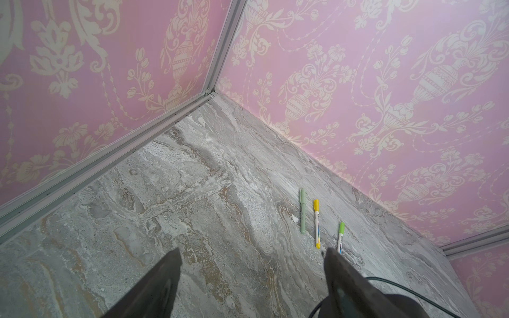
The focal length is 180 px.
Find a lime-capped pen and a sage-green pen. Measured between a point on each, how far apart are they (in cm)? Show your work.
Lime-capped pen: at (342, 224), depth ≈ 51.4 cm
Sage-green pen: at (303, 190), depth ≈ 52.5 cm
Offset across the image ≈ 14.2 cm
Depth offset = 52.5 − 51.4 = 1.1 cm
Distance = √(offset across the image² + depth offset²) = √(14.2² + 1.1²) = 14.2 cm
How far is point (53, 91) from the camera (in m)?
0.237
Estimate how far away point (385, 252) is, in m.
0.551
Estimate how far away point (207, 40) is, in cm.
52.5
